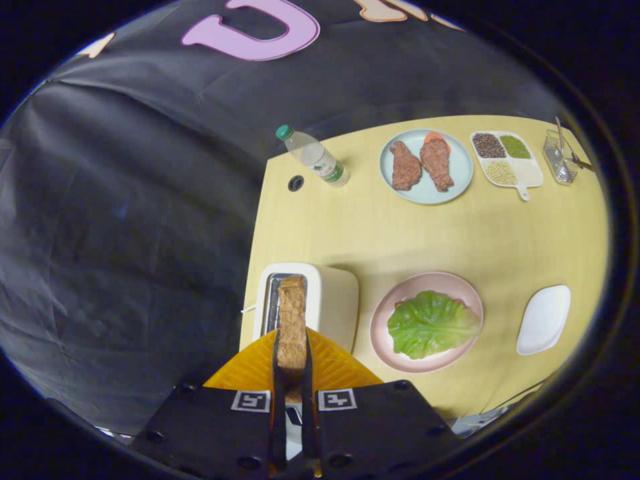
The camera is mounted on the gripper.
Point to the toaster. <323, 300>
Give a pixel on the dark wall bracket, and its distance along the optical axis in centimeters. The camera can't see the dark wall bracket from here.
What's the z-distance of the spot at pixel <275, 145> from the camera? The camera is separated from the spot at pixel <275, 145> by 74.2 centimetres.
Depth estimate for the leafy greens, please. Looking through the camera, the leafy greens is about 31.7 centimetres away.
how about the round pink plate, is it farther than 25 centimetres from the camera yes
